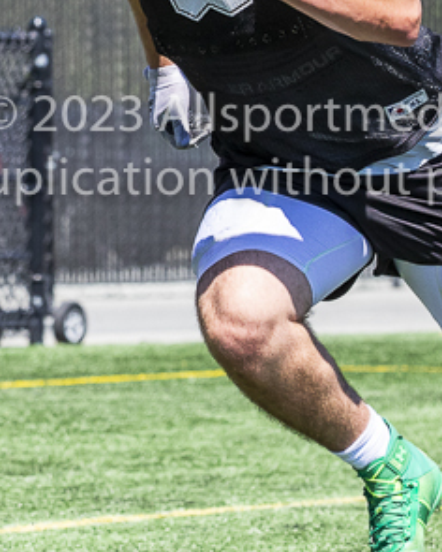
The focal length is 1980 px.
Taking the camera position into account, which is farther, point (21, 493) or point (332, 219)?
point (21, 493)

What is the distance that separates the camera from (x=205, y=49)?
435 cm

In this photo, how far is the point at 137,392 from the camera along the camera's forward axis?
30.5 ft

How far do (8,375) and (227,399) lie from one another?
1418 millimetres

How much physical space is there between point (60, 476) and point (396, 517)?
261 cm

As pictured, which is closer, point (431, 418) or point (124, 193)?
point (431, 418)

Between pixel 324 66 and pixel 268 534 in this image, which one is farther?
pixel 268 534

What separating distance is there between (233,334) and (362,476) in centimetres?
57

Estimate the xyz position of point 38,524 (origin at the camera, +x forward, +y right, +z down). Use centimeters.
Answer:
(592, -54, 73)

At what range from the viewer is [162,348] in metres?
11.3

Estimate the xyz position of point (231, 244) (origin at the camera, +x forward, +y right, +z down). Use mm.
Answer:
(4314, 22, -69)

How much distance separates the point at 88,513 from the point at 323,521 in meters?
0.72

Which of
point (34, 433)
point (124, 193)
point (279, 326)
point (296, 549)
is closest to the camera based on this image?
point (279, 326)

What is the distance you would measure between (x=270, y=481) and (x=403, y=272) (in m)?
2.35

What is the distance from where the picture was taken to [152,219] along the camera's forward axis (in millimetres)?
15752

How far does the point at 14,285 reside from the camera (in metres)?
11.3

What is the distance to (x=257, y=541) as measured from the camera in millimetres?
5648

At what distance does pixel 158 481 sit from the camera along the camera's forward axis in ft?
22.2

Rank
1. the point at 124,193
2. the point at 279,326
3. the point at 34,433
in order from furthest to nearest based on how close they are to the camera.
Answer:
the point at 124,193
the point at 34,433
the point at 279,326

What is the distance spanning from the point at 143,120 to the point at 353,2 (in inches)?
448

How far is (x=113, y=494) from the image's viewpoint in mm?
6475

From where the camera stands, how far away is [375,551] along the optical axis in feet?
14.5

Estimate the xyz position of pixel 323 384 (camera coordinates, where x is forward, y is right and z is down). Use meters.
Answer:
(4.28, 0.22, 0.23)
